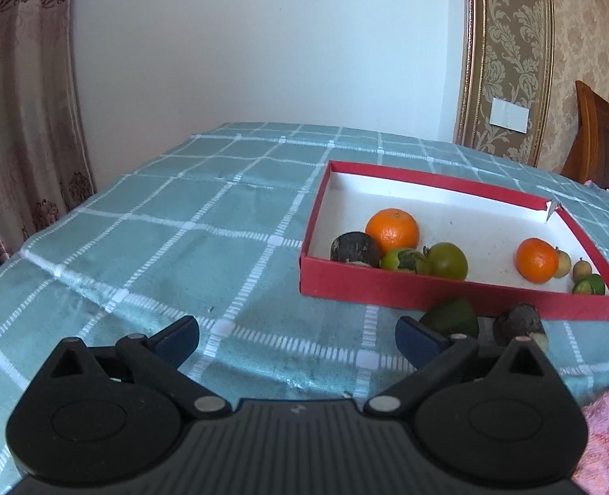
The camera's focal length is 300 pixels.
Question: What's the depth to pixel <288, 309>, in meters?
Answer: 0.193 m

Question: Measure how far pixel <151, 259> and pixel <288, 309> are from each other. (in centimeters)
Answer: 12.7 cm

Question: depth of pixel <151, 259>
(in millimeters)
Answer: 229 mm

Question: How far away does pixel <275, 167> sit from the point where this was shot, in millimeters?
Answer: 407 mm

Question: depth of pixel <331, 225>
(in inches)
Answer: 10.8 in

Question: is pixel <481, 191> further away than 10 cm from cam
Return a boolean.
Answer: true

